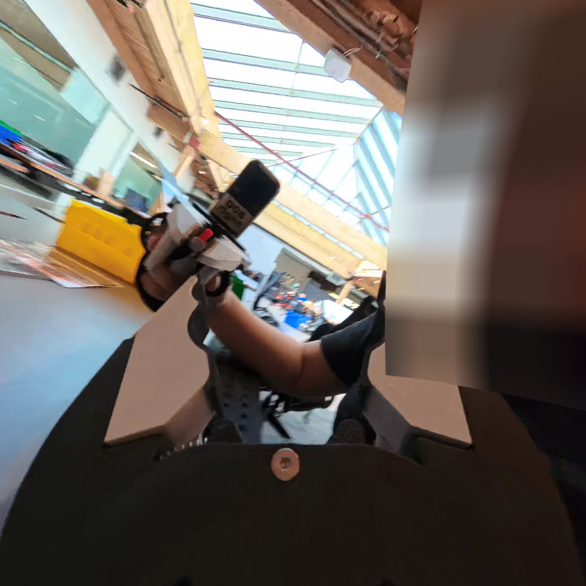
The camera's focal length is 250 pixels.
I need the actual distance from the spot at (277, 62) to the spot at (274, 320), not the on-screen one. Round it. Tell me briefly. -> Looks like 5.1 metres.
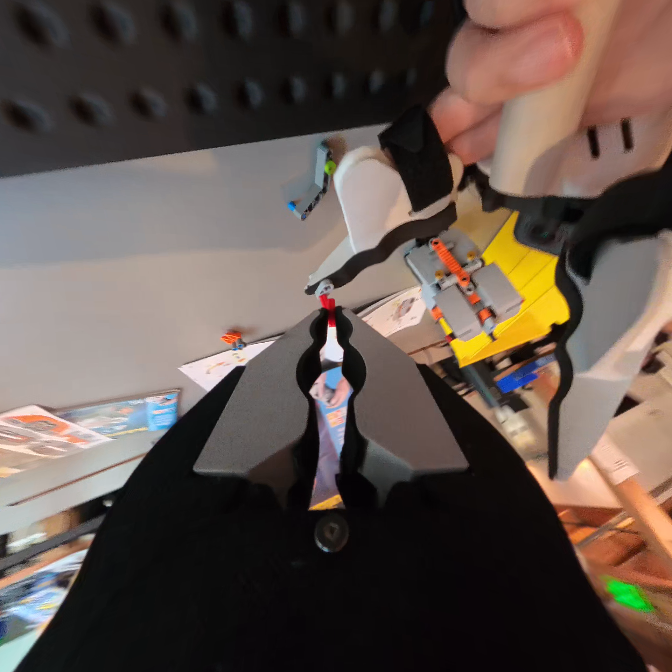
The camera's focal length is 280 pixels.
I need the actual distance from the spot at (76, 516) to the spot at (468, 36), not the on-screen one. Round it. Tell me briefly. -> Looks like 2.7 metres.
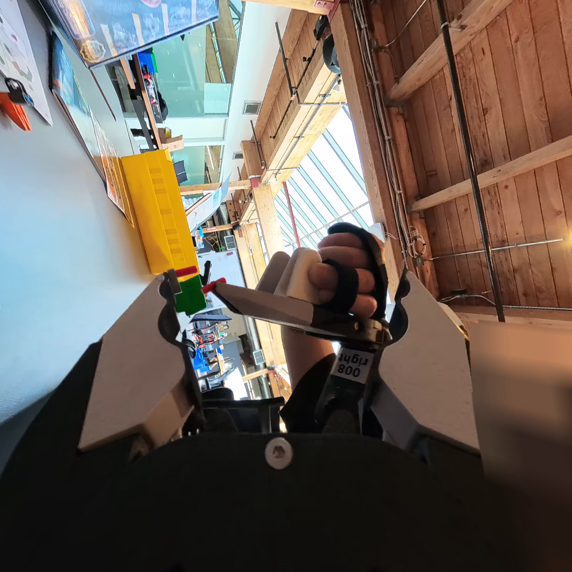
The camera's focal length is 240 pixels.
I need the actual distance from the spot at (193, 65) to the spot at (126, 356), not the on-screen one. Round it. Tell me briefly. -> Looks like 6.1 metres.
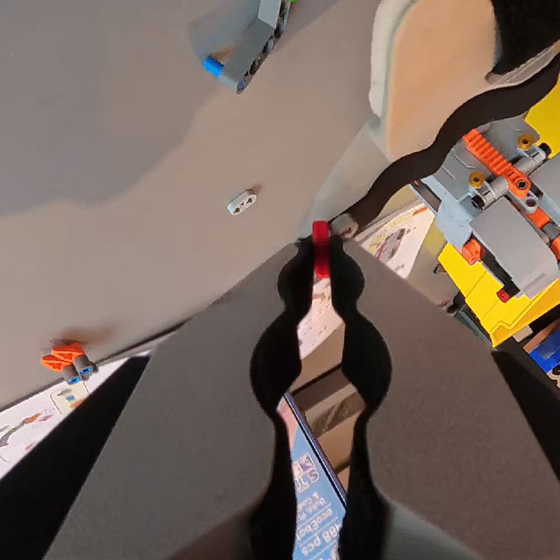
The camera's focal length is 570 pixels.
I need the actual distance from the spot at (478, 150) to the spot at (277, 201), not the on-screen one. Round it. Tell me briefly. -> Looks like 0.1 metres.
